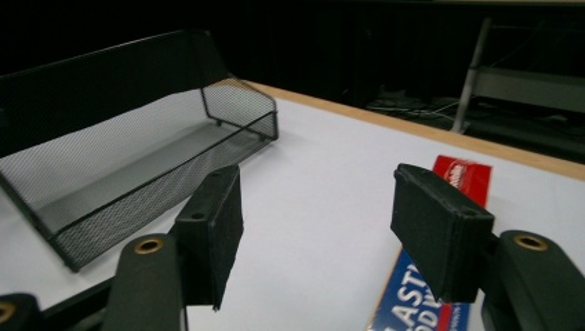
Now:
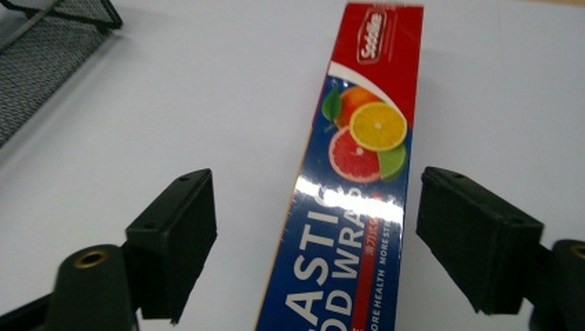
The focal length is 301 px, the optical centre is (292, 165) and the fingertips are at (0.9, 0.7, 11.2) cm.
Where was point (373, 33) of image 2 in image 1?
[456, 175]
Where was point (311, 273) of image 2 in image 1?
[409, 298]
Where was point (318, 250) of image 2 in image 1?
[414, 286]
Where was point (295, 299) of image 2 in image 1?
[400, 309]
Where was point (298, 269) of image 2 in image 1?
[401, 294]
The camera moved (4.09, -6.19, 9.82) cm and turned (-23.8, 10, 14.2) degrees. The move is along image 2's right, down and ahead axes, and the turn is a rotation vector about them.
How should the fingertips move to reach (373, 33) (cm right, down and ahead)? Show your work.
Same point in image 1: (456, 175)
Lens distortion: small
Corrected for the turn = (456, 175) rotated by (23.8, -10, -14.2) degrees = (387, 13)
Parallax in y = 13 - 33 = -20 px
Pixels from centre = 13 - 165 = -152 px
Depth = (focal length × move down - pixels from centre × move ahead) / parallax = (301 × (-6.19) - (-152) × 9.82) / (-20) = (-1863.19 - (-1492.64)) / (-20) = -370.55 / (-20) = 18.5 cm
Right of the camera = (x - centre x) × depth / focal length = (373 - 292) × 18.5 / 301 = 5.0 cm
Down from the camera = (y - centre y) × depth / focal length = (33 - 165) × 18.5 / 301 = -8.1 cm
Offset = (right, down, depth) - fingertips = (5.0, -8.1, 18.5) - (0.9, 0.7, 11.2) = (4.1, -8.8, 7.3) cm
Would closing now pinch that exact spot? no
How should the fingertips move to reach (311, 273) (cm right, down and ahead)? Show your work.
Same point in image 1: (409, 298)
Lens distortion: small
Corrected for the turn = (409, 298) rotated by (23.8, -10, -14.2) degrees = (357, 141)
Parallax in y = 141 - 273 = -132 px
Pixels from centre = 141 - 165 = -24 px
Depth = (focal length × move down - pixels from centre × move ahead) / parallax = (301 × (-6.19) - (-24) × 9.82) / (-132) = (-1863.19 - (-235.68)) / (-132) = -1627.51 / (-132) = 12.3 cm
Right of the camera = (x - centre x) × depth / focal length = (311 - 292) × 12.3 / 301 = 0.8 cm
Down from the camera = (y - centre y) × depth / focal length = (273 - 165) × 12.3 / 301 = 4.4 cm
Offset = (right, down, depth) - fingertips = (0.8, 4.4, 12.3) - (0.9, 0.7, 11.2) = (-0.1, 3.7, 1.1) cm
Would closing now pinch that exact spot? no
